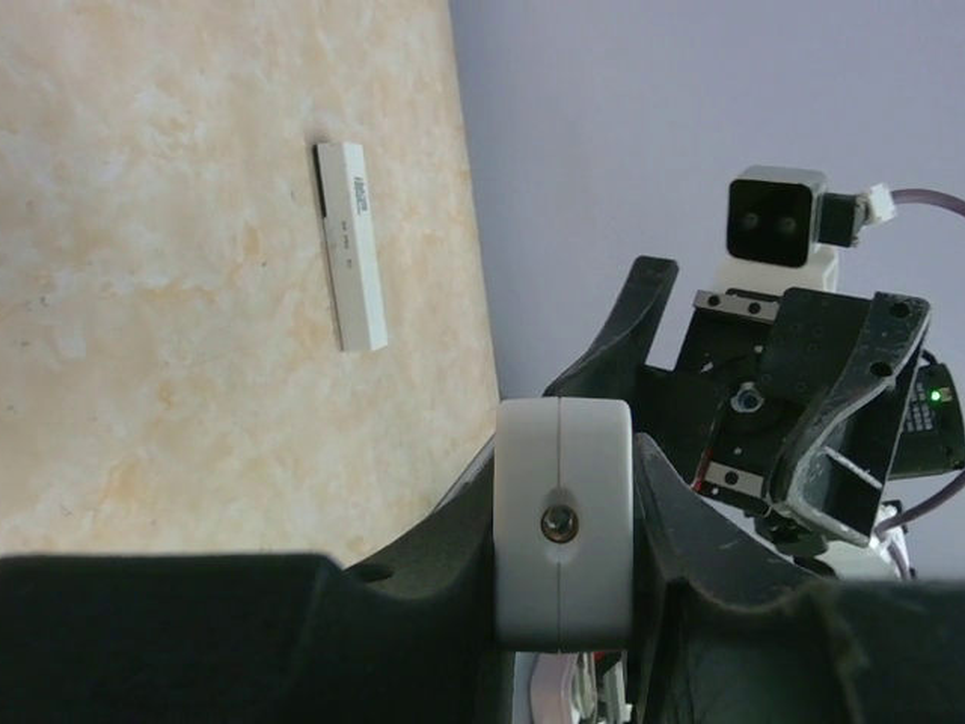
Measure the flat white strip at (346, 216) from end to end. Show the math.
Actual span ≈ 15.0 cm
Endpoints: (337, 143), (364, 351)
Span in the image = √((364 - 337)² + (351 - 143)²) = 210 px
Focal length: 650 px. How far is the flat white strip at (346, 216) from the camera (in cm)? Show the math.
Distance = focal length × actual span / span in the image = 650 × 15.0 / 210 = 46.4 cm
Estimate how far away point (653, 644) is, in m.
0.09
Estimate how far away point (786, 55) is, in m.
0.75
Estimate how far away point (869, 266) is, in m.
0.80
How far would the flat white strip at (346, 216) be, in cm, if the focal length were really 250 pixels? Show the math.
Distance = focal length × actual span / span in the image = 250 × 15.0 / 210 = 17.9 cm
